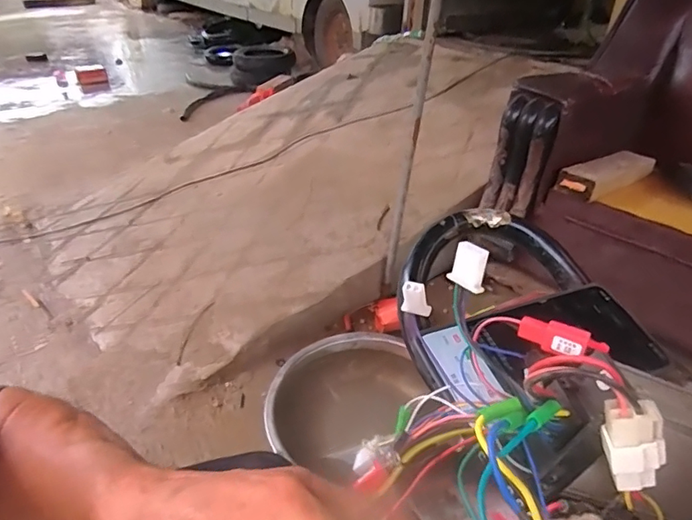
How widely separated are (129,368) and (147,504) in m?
0.960

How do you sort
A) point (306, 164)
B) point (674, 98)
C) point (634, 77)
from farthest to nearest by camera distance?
point (306, 164) > point (674, 98) > point (634, 77)

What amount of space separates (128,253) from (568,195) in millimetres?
1222

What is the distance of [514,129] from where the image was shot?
1.146m

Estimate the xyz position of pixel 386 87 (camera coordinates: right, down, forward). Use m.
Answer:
(0.162, -0.700, 2.010)

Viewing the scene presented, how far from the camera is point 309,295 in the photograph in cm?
123.7

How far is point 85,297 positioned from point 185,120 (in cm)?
159.1

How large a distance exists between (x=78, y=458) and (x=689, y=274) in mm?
1085

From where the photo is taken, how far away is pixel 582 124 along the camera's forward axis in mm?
1171

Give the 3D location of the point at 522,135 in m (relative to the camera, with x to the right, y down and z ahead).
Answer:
(0.403, -0.285, 1.133)

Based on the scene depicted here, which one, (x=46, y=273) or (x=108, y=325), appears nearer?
(x=108, y=325)

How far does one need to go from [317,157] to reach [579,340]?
1649 millimetres

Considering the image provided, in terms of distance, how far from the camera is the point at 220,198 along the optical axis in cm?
168.3

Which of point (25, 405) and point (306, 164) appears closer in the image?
point (25, 405)

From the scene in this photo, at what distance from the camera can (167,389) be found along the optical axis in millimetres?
1064

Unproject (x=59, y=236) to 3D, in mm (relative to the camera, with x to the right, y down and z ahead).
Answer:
(-967, -78, 1653)

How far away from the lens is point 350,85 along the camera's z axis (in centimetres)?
211.8

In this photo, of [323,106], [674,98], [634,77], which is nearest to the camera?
[634,77]

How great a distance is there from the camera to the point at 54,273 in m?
1.506

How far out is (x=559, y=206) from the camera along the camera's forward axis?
1.139 metres

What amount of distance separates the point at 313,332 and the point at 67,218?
1076mm

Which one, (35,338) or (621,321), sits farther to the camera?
(35,338)

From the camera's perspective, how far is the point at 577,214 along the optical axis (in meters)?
1.119
